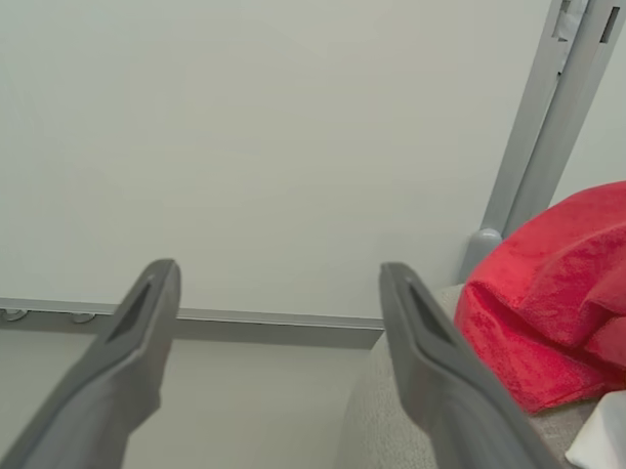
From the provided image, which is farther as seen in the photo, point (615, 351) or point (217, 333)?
point (217, 333)

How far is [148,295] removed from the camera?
9.4 centimetres

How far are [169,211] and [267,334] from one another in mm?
274

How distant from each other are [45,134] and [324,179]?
1.100ft

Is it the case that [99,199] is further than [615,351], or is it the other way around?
[99,199]

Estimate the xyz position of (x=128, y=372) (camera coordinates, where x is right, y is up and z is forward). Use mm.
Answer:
(-30, -22, 78)

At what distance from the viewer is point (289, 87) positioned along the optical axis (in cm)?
55.5

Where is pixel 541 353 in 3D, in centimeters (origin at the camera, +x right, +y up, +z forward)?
(12.3, -6.5, 28.5)

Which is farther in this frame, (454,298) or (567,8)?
(567,8)

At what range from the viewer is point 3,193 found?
596 millimetres

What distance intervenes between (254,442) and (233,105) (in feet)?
1.354

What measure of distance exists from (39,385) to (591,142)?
2.520ft

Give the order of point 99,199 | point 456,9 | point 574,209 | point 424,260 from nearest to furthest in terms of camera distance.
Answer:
point 574,209 < point 456,9 < point 99,199 < point 424,260

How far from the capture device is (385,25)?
529 mm

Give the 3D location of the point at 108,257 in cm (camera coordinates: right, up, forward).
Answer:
(-27.7, -3.1, 65.6)

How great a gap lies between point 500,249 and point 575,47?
0.342 metres

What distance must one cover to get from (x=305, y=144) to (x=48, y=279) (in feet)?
1.330

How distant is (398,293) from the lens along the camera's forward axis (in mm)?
99

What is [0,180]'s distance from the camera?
586 millimetres

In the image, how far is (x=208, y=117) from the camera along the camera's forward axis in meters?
0.566

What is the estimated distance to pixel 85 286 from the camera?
26.80 inches

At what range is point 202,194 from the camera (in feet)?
2.018

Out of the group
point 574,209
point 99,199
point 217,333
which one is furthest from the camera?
point 217,333
